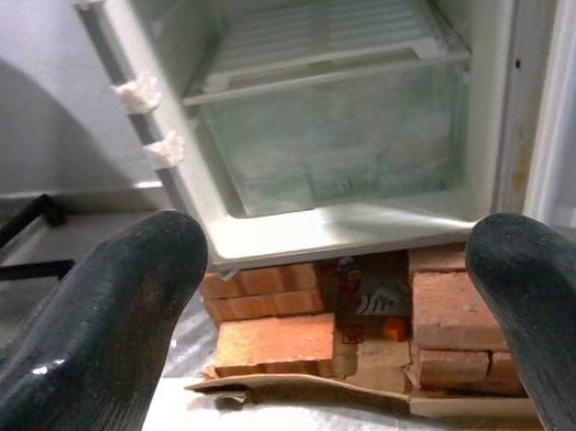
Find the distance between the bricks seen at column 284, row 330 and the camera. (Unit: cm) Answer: 78.5 centimetres
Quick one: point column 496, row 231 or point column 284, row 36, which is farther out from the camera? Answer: point column 284, row 36
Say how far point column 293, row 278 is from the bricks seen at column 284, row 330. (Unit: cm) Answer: 10.5 centimetres
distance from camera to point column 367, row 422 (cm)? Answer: 70.5 centimetres
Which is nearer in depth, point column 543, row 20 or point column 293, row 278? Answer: point column 543, row 20
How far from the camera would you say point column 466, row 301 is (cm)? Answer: 60.3 centimetres
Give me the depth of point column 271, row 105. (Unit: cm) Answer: 61.1 centimetres
